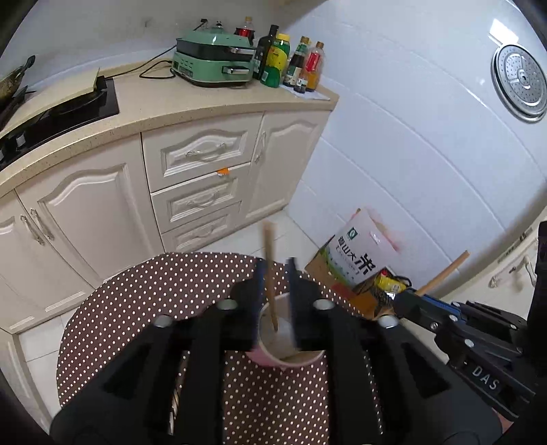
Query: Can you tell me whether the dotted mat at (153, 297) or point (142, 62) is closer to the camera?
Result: dotted mat at (153, 297)
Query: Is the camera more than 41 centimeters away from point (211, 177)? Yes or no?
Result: yes
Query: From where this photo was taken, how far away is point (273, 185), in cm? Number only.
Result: 105.5
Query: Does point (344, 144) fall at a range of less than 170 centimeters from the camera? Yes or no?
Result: yes
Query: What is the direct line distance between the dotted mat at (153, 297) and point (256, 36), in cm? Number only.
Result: 120.3
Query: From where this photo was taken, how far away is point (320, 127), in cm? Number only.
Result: 93.2
